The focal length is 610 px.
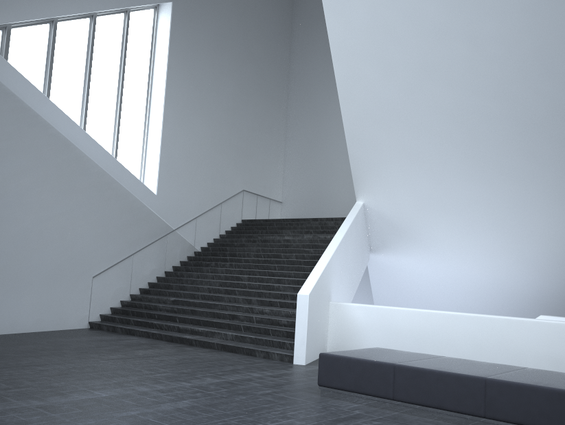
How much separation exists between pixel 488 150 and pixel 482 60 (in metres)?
2.19

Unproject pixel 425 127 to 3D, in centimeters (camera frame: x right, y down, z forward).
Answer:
(309, -183, 1304)

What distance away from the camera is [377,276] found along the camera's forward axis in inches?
757

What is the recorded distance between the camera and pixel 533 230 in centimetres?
1319

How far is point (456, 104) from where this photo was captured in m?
12.0

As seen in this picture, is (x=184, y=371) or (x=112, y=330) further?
(x=112, y=330)

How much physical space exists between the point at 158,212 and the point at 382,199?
6587mm

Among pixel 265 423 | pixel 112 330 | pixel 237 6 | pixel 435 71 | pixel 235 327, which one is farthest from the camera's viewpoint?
pixel 237 6

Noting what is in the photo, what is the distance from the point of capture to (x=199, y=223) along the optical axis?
1994 cm

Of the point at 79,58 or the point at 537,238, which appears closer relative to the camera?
the point at 537,238

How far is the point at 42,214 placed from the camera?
1404cm

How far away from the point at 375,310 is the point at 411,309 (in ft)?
2.59

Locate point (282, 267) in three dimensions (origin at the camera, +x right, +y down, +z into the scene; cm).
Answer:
(0, 145, 1622)

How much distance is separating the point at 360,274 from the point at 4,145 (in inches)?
363

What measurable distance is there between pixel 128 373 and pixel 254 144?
15156 mm

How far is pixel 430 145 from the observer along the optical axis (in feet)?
43.8

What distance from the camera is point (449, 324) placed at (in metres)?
11.0

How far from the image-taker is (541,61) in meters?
10.1

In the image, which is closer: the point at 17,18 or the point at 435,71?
the point at 435,71

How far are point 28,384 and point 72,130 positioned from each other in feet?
27.2

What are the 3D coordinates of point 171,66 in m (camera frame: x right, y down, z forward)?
(-3.32, -4.40, 18.48)

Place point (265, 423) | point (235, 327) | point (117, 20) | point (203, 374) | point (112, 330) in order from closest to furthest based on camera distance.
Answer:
point (265, 423)
point (203, 374)
point (235, 327)
point (112, 330)
point (117, 20)

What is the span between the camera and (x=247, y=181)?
75.1 feet
